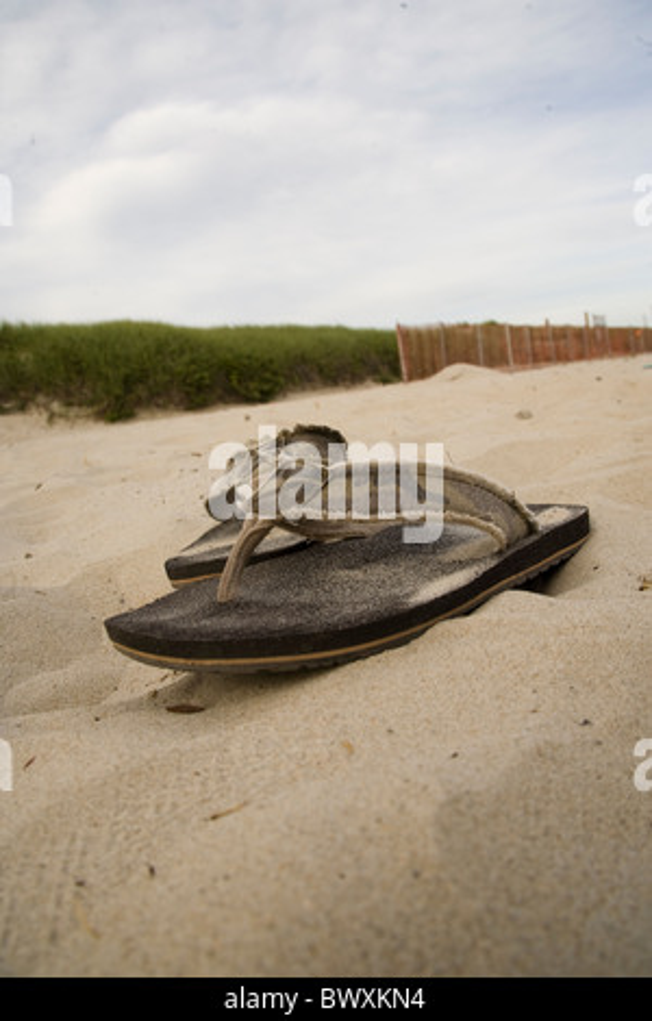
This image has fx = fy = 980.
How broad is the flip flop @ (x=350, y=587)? approx. 94 mm
